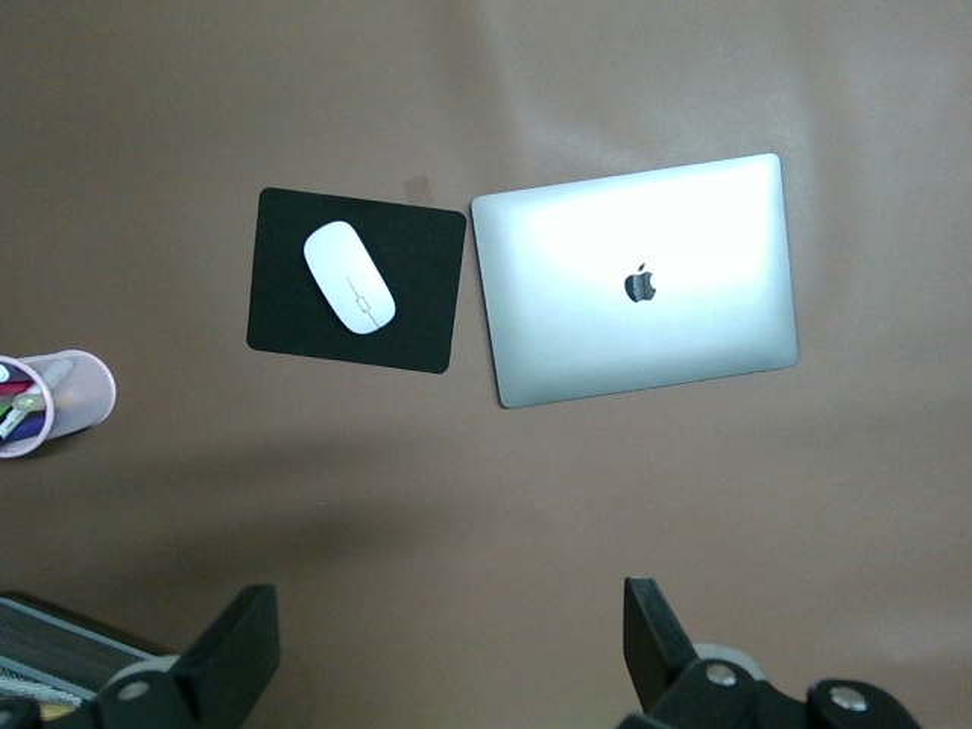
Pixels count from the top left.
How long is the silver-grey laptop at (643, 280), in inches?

around 11.8 inches

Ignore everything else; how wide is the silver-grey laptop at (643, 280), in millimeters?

around 211 millimeters

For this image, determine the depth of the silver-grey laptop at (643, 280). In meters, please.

around 0.581 meters

